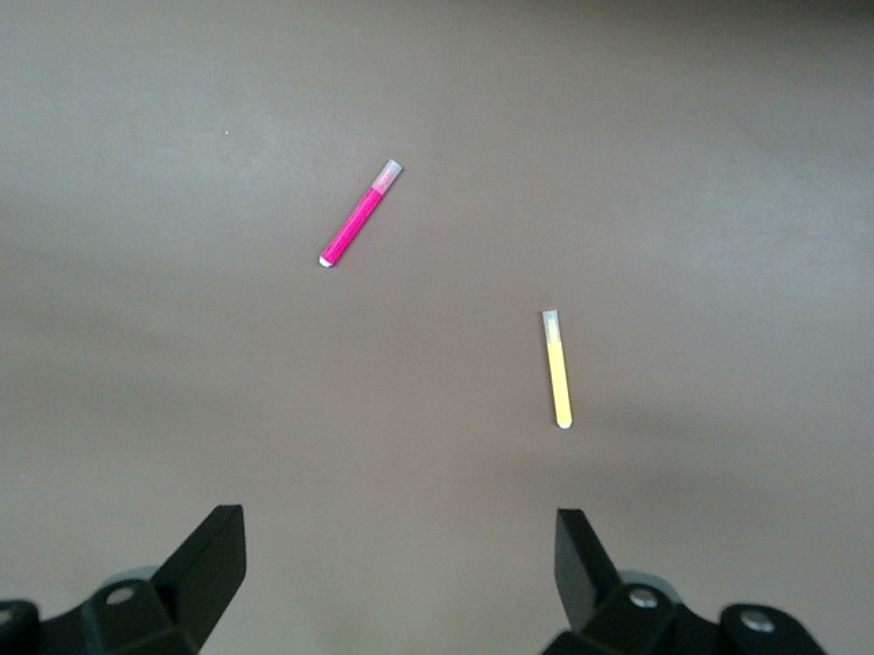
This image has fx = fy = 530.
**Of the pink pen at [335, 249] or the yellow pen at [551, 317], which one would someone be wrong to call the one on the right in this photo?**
The pink pen.

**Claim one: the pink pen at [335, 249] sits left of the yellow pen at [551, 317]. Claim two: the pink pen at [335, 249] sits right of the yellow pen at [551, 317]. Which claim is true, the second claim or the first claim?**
The first claim.

